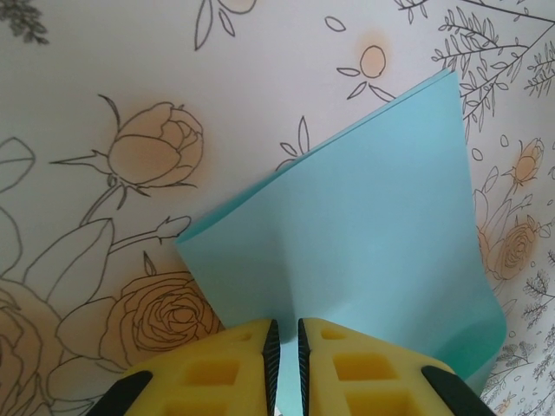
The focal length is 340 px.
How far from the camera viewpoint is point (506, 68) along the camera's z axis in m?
0.114

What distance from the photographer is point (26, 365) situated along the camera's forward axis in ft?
0.218

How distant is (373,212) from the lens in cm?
9.9

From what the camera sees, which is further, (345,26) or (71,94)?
(345,26)

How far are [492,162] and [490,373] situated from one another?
110 millimetres

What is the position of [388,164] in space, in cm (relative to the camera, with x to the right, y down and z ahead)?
(3.1, -1.3, 9.8)

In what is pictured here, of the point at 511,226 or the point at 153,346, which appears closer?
the point at 153,346

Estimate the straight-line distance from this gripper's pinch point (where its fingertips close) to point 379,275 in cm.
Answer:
3.5

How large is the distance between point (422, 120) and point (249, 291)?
0.233 feet

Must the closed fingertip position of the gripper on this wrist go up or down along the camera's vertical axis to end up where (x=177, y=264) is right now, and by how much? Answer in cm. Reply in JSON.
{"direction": "up", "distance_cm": 2.2}

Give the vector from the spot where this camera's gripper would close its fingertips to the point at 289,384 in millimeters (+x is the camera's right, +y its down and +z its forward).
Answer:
(1, 18, 7)

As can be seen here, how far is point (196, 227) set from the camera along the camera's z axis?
0.076 meters

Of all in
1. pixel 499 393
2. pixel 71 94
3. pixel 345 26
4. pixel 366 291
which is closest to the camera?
pixel 71 94

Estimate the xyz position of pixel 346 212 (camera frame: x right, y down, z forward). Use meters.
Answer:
(0.018, 0.001, 0.095)

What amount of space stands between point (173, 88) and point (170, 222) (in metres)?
0.028

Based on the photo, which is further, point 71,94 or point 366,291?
point 366,291

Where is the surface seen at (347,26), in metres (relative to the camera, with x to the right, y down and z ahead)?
(0.016, -0.044, 0.081)

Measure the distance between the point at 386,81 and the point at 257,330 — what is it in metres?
0.073

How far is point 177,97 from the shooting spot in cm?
6.7

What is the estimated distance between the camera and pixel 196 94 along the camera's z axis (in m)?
0.069

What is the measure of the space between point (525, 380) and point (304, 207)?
0.193 metres

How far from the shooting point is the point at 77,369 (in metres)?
0.071

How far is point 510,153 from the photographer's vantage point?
12.7 cm

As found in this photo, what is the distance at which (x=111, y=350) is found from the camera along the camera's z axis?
0.074m

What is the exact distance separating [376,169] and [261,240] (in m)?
0.040

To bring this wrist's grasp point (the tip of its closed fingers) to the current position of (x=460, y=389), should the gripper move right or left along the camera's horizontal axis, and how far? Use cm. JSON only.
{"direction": "right", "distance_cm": 2.8}

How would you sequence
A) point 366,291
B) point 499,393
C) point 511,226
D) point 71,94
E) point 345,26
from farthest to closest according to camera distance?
point 499,393 → point 511,226 → point 366,291 → point 345,26 → point 71,94
